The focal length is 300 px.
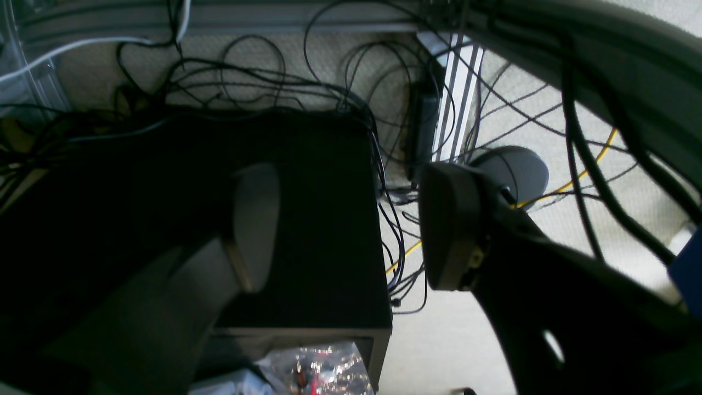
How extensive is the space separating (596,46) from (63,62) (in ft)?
2.76

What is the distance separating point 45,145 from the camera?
0.58 m

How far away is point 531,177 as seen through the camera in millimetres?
741

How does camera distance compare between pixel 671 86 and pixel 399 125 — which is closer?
pixel 671 86

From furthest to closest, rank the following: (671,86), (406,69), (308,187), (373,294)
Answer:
1. (406,69)
2. (308,187)
3. (373,294)
4. (671,86)

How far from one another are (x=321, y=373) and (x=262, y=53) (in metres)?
0.55

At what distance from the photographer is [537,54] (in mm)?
284

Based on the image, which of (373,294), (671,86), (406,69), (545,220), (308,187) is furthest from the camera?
(545,220)

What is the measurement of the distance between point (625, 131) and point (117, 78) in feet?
2.59

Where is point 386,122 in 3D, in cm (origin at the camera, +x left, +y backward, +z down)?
(-6.4, -64.9, -17.1)

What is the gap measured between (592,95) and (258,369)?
370 millimetres

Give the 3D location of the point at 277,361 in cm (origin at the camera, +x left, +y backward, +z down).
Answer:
(7.6, -28.4, 15.4)

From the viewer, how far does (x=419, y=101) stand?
59.4 cm

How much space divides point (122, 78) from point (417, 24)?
1.904 ft

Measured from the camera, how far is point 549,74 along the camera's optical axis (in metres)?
0.27

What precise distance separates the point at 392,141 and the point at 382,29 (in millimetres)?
235

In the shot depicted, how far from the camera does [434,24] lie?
1.627 feet

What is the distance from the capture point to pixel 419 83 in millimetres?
597

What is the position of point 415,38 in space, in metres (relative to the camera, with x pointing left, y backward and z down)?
(-0.107, -0.544, -0.298)

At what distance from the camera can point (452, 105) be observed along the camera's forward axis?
604mm

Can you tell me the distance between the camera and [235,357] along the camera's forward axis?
0.931 ft

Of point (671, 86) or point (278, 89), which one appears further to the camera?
point (278, 89)

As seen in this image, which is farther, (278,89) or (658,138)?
(278,89)
